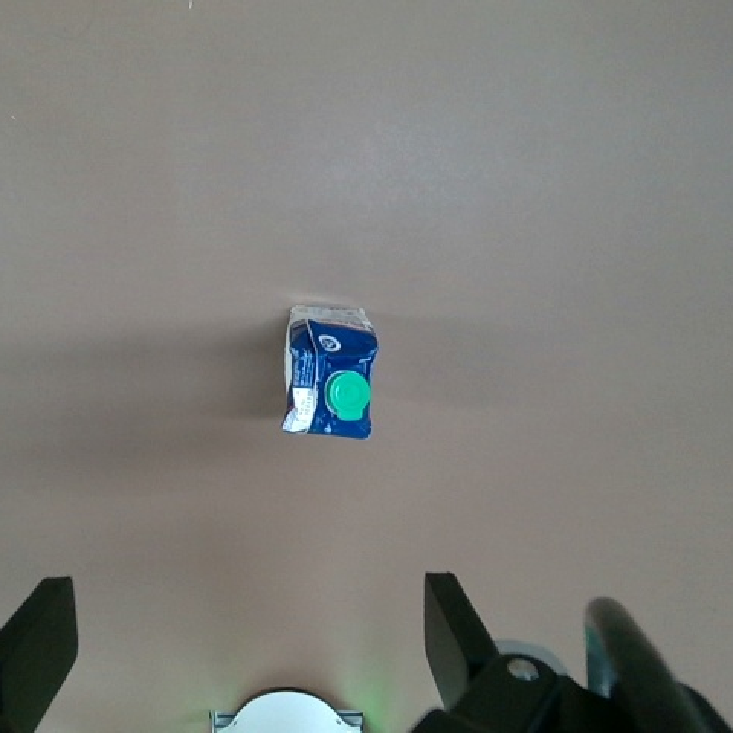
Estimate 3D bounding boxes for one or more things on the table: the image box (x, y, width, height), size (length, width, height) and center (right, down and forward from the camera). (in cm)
- blue milk carton: [283, 305, 94, 135], [8.0, 6.6, 20.2], [-3.7, -0.9, 52.0] cm

